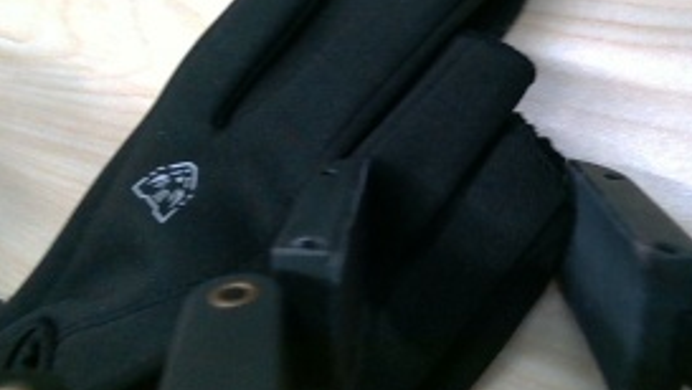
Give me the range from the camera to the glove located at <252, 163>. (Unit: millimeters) Approx. 113 millimeters
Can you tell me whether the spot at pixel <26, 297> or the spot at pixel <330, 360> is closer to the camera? The spot at pixel <330, 360>
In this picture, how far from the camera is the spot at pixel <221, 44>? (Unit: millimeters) Approx. 120 millimeters
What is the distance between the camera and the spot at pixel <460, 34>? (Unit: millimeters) Approx. 101 millimeters
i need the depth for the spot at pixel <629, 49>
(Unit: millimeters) Approx. 112 millimeters
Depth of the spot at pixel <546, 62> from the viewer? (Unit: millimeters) Approx. 120 millimeters
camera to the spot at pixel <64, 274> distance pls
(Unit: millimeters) Approx. 130 millimeters
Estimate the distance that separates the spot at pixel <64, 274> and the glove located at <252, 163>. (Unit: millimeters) Approx. 52 millimeters
